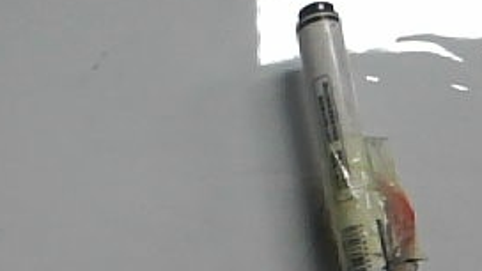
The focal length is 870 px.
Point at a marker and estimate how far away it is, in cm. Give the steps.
Position in the image: (355, 202)
Edge pixels: (328, 212), (386, 201)
Apparent span = sqrt((386 - 328)^2 + (212 - 201)^2) = 59 px
Real span ≈ 1.9 cm
Distance from the camera = focal length * real span / apparent span = 870 * 1.9 / 59 = 28.0 cm
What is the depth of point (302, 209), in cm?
30.3
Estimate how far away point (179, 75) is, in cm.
31.9
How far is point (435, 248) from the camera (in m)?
0.296
